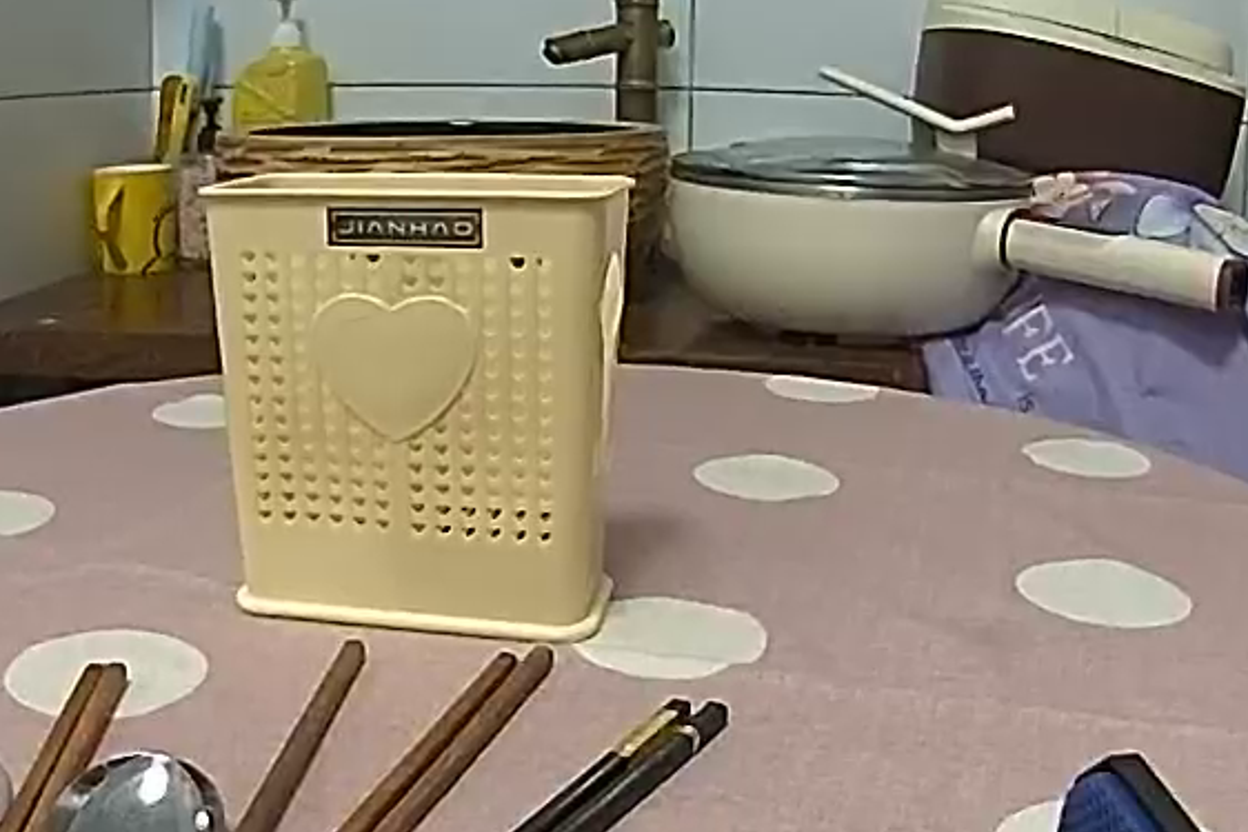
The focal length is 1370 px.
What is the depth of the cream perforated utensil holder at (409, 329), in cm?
47.6
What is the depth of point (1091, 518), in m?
0.58
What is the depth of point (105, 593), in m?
0.51
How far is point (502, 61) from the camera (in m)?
1.39
